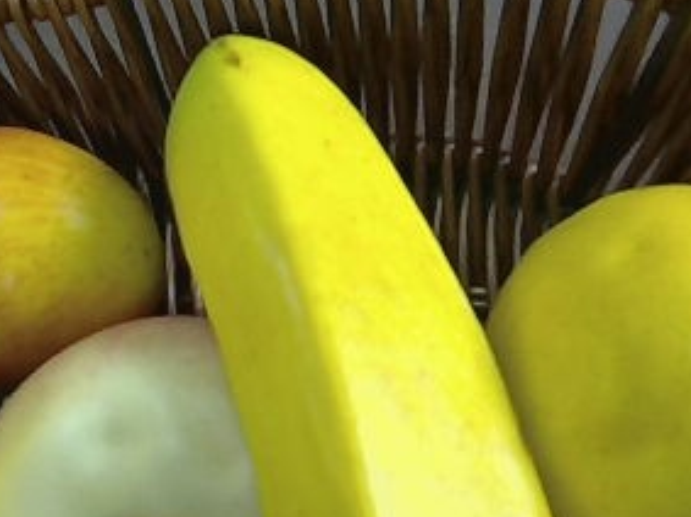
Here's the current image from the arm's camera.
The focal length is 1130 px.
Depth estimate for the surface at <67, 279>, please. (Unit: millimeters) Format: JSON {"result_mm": 208}
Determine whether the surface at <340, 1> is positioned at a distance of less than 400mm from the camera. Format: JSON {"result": true}
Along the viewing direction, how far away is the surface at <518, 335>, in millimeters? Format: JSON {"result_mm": 179}
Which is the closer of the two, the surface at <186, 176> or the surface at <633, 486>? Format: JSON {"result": "surface at <633, 486>"}
